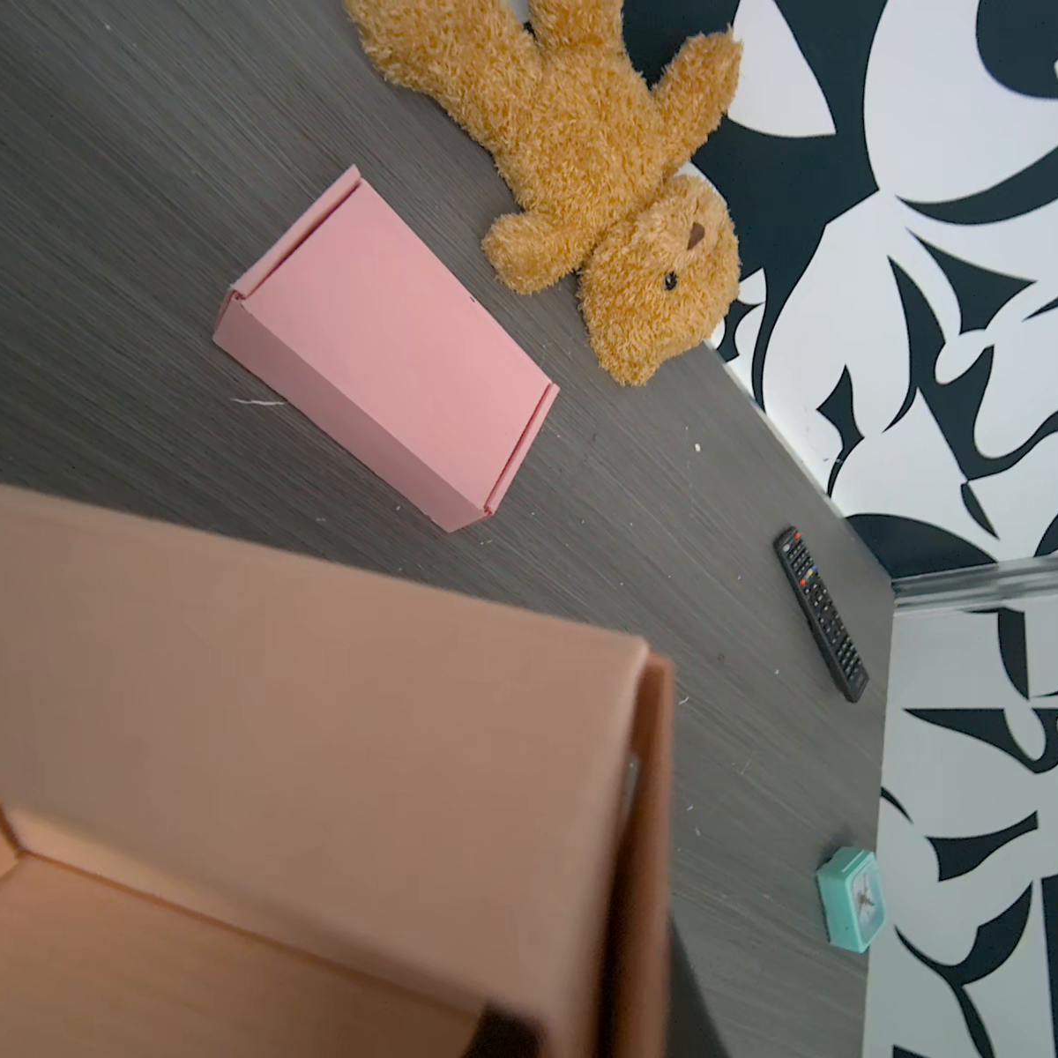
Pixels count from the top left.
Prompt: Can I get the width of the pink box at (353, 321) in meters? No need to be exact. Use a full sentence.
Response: In reality, the pink box at (353, 321) is 0.11 m wide.

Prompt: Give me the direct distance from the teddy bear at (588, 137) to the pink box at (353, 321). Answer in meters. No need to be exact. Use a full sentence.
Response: The distance separating the teddy bear at (588, 137) and the pink box at (353, 321) is roughly 0.22 m.

